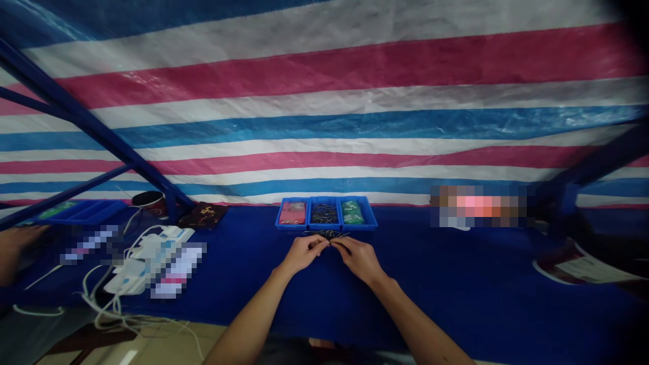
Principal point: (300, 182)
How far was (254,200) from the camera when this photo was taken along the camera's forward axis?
598 mm

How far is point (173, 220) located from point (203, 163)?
1.118 ft

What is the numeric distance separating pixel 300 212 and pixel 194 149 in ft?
1.320

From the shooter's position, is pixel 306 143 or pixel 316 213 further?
pixel 316 213

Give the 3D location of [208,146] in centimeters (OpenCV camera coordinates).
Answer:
(-26.4, -13.7, 45.7)

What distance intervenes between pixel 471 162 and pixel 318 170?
1.370ft

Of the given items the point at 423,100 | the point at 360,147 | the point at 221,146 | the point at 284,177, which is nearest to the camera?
the point at 423,100

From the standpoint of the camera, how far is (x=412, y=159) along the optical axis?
421 millimetres

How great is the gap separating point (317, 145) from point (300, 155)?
66mm

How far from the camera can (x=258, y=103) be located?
0.359 m

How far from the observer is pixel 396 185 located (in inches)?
20.02

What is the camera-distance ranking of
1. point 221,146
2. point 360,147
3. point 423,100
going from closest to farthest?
1. point 423,100
2. point 360,147
3. point 221,146

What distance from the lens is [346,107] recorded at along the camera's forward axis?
33.8cm

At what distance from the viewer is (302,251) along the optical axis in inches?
15.00

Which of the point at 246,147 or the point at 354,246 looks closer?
the point at 354,246

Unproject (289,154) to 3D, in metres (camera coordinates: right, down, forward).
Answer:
(-0.034, -0.109, 0.479)

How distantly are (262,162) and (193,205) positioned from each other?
399 mm

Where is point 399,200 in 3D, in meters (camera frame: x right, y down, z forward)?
(0.359, 0.089, 0.576)

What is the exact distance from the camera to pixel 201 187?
1.905 feet

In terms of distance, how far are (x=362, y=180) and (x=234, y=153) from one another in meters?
0.424

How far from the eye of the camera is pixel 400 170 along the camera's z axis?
0.480 metres

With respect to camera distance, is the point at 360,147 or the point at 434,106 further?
the point at 360,147

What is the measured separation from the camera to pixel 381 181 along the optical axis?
51.8 cm
